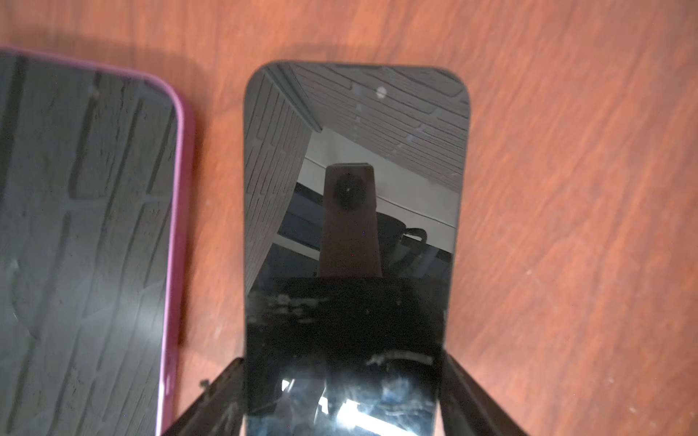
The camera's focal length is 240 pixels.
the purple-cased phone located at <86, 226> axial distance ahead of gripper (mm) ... 20
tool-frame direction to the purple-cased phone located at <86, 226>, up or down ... up
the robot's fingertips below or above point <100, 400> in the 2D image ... above
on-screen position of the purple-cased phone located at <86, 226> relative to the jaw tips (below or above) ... above
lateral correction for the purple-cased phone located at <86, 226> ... left
